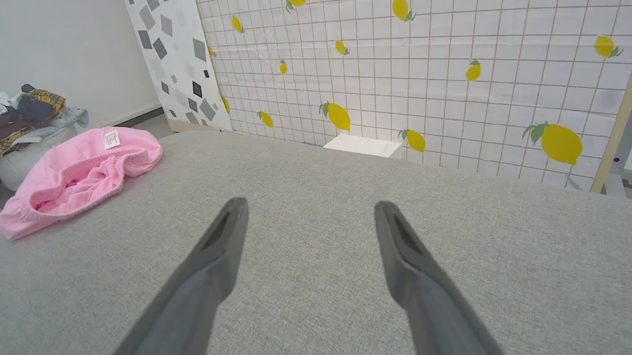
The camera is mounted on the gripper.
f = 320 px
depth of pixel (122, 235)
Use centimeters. Its depth is about 33.8 centimeters.
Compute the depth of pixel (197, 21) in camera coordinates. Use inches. Pixel (197, 21) sits about 43.8 inches away.
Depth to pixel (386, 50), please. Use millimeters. It's 799 millimeters away.
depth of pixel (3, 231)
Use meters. 0.359 meters.
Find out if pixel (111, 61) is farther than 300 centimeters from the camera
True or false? False.
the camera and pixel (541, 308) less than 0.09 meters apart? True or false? False.
